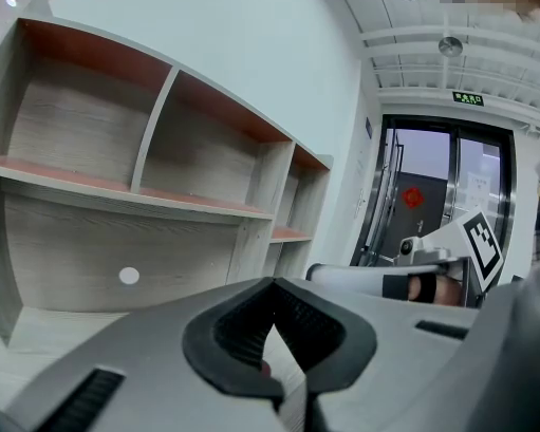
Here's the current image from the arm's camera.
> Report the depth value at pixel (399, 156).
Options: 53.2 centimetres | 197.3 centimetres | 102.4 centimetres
197.3 centimetres
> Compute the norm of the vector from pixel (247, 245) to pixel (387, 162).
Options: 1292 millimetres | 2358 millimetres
2358 millimetres
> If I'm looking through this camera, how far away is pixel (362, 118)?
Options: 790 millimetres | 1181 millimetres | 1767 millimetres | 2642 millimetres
1181 millimetres
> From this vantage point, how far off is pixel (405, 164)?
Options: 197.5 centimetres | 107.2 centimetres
197.5 centimetres
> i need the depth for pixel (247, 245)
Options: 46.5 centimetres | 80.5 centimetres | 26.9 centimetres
46.5 centimetres
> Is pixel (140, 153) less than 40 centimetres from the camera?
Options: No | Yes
Yes
